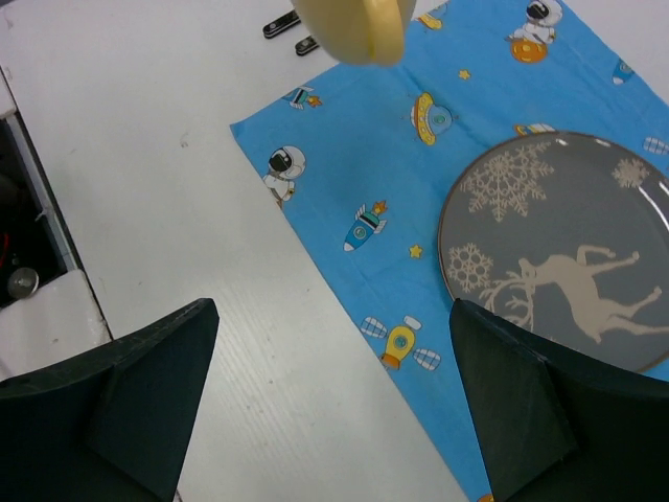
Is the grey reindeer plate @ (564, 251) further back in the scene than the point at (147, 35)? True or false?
false
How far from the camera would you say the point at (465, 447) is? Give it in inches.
12.6 inches
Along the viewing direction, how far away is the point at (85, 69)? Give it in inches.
17.5 inches
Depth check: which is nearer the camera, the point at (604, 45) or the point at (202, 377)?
the point at (202, 377)
